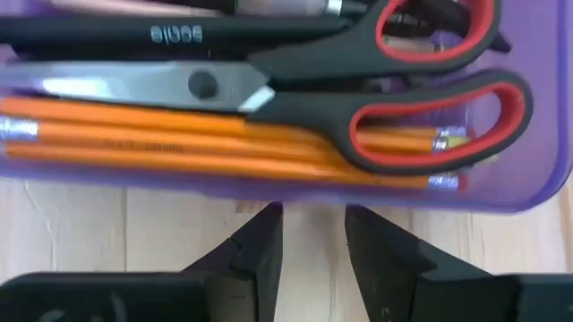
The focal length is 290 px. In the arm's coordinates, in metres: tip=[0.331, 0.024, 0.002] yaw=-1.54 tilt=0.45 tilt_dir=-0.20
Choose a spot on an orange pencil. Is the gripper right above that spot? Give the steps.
Orange pencil: at (201, 164)
Going straight down, the gripper lands at: (307, 208)
Offset right in the image ≈ -0.041 m
Offset up in the image ≈ 0.016 m
Image right, in the arm's axes = (cos(yaw), sin(yaw)) = (cos(-1.54), sin(-1.54)) = (0.031, -1.000)
Image up, in the arm's axes = (-sin(yaw), cos(yaw)) = (1.000, 0.031)
Move = offset right × image right + offset up × image up = -0.041 × (0.031, -1.000) + 0.016 × (1.000, 0.031) = (0.015, 0.041) m
Target = tip + move = (0.331, 0.024) + (0.015, 0.041) = (0.346, 0.065) m
Distance to move = √(0.015² + 0.041²) = 0.044 m
Lined up (within 0.02 m)? 0.044 ≥ 0.02, so no
